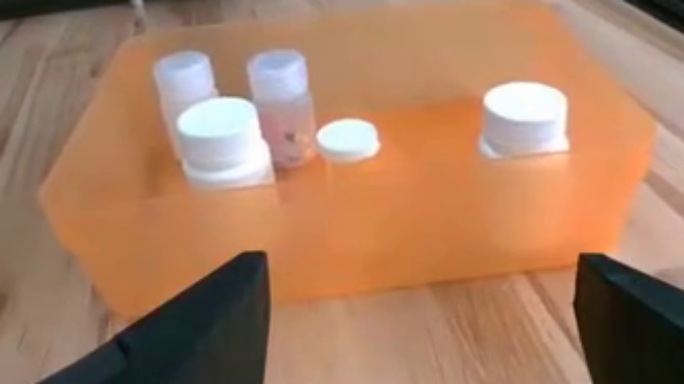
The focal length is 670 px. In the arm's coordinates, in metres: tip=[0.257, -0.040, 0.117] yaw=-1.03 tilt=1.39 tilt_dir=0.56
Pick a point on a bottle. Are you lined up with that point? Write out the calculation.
Bottle: at (278, 68)
Where the gripper would land if it went straight down: below the image
Offset right in the image ~ -0.065 m
Offset up in the image ~ 0.241 m
Image right, in the arm's axes = (cos(yaw), sin(yaw)) = (cos(-1.03), sin(-1.03)) = (0.515, -0.857)
Image up, in the arm's axes = (-sin(yaw), cos(yaw)) = (0.857, 0.515)
Move = offset right * image right + offset up * image up = -0.065 * (0.515, -0.857) + 0.241 * (0.857, 0.515) = (0.173, 0.180) m
Target = tip + move = (0.257, -0.040) + (0.173, 0.180) = (0.430, 0.140) m
Length of the move = sqrt(0.173**2 + 0.180**2) = 0.250 m
Lined up (within 0.02 m)? 0.250 >= 0.02, so no
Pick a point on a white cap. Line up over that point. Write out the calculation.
White cap: at (346, 138)
Where the gripper would land if it went straight down: below the image
Offset right in the image ~ -0.028 m
Offset up in the image ~ 0.166 m
Image right, in the arm's axes = (cos(yaw), sin(yaw)) = (cos(-1.03), sin(-1.03)) = (0.515, -0.857)
Image up, in the arm's axes = (-sin(yaw), cos(yaw)) = (0.857, 0.515)
Move = offset right * image right + offset up * image up = -0.028 * (0.515, -0.857) + 0.166 * (0.857, 0.515) = (0.128, 0.109) m
Target = tip + move = (0.257, -0.040) + (0.128, 0.109) = (0.385, 0.069) m
Length of the move = sqrt(0.128**2 + 0.109**2) = 0.168 m
Lined up already (within 0.02 m)? 0.168 >= 0.02, so no
